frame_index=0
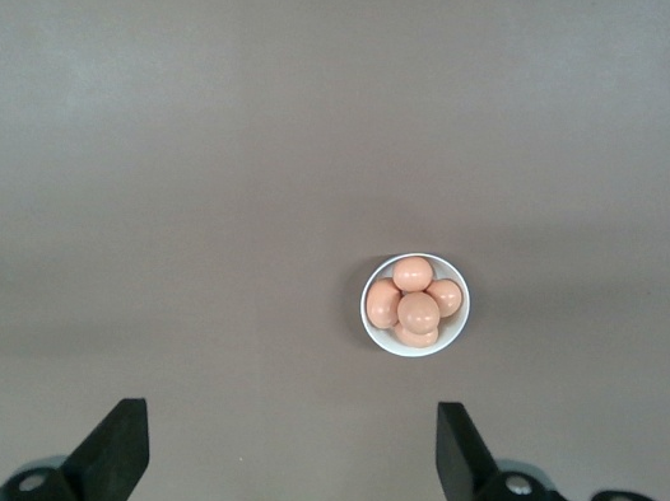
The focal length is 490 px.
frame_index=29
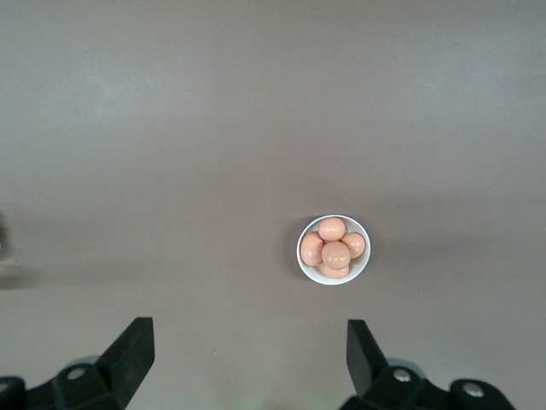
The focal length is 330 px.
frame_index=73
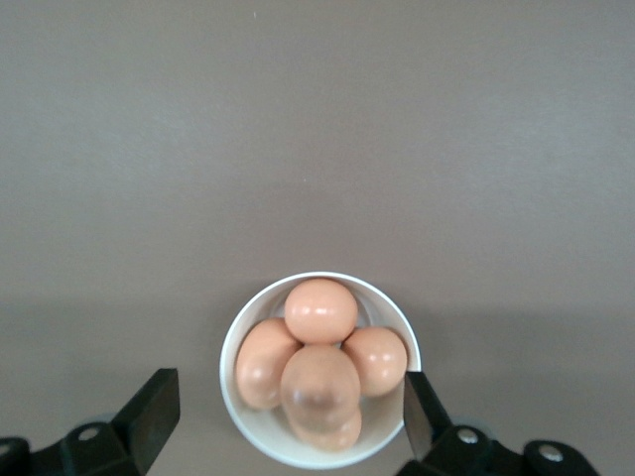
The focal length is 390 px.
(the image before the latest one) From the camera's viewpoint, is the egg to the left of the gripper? No.
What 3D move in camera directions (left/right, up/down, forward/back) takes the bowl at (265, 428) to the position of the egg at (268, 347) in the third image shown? Right: 0.3cm, up: 5.2cm, back: 0.5cm.
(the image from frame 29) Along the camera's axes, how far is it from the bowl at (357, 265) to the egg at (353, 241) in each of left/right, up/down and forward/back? Left: 1.0cm, up: 4.1cm, back: 1.7cm.
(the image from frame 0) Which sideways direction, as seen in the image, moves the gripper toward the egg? Right.
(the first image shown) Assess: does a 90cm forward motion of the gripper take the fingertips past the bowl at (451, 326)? Yes.
